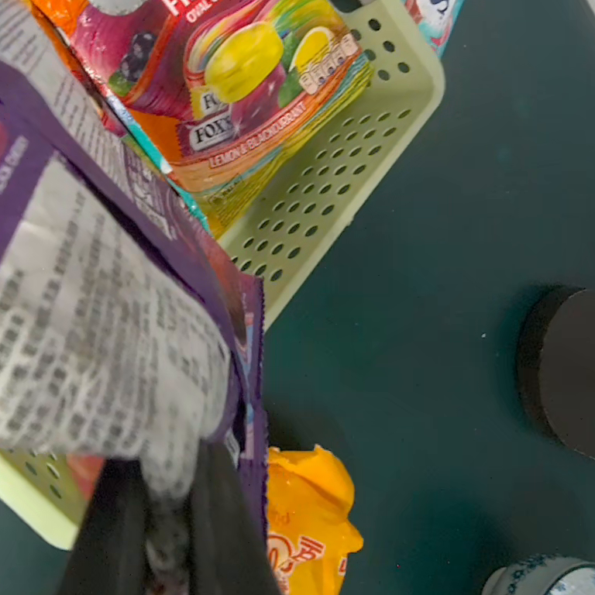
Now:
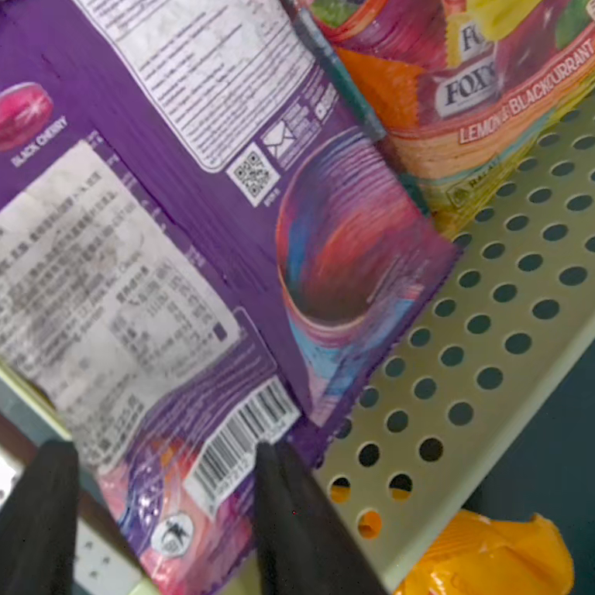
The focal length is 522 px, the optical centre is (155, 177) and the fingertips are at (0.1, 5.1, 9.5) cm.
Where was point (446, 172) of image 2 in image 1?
[206, 186]
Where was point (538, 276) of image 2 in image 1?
[278, 256]
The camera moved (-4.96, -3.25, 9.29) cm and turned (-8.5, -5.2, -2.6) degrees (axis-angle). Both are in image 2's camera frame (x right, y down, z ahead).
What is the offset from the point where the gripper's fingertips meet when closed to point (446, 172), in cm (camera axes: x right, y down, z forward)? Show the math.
Same point in image 1: (206, 186)
Lens distortion: small
Corrected for the turn = (206, 186) rotated by (8.5, 5.2, 2.6) degrees = (256, 111)
Parallax in x = 256 − 446 = -190 px
Pixels from centre = 256 − 155 = 101 px
Depth = (focal length × move right − pixels from centre × move ahead) ÷ parallax = (522 × (-4.96) − 101 × 9.29) ÷ (-190) = (-2589.12 − 938.29) ÷ (-190) = -3527.41 ÷ (-190) = 18.6 cm
Right of the camera = (x − centre x) × depth ÷ focal length = (446 − 155) × 18.6 ÷ 522 = 10.4 cm
Down from the camera = (y − centre y) × depth ÷ focal length = (172 − 177) × 18.6 ÷ 522 = -0.2 cm
From the fingertips = (right, down, depth) − fingertips = (10.4, -0.2, 18.6) − (0.1, 5.1, 9.5) = (10.3, -5.3, 9.1) cm
Between the fingers? no
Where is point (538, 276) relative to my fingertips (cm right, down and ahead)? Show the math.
Same point in image 1: (278, 256)
Lens distortion: small
Corrected for the turn = (278, 256) rotated by (8.5, 5.2, 2.6) degrees = (325, 186)
Parallax in x = 325 − 538 = -213 px
Pixels from centre = 325 − 155 = 170 px
Depth = (focal length × move right − pixels from centre × move ahead) ÷ parallax = (522 × (-4.96) − 170 × 9.29) ÷ (-213) = (-2589.12 − 1579.3) ÷ (-213) = -4168.42 ÷ (-213) = 19.6 cm
Right of the camera ≈ 14.4 cm
Down from the camera ≈ 3.5 cm
From the fingertips = (right, down, depth) − fingertips = (14.4, 3.5, 19.6) − (0.1, 5.1, 9.5) = (14.3, -1.6, 10.1) cm
Between the fingers? no
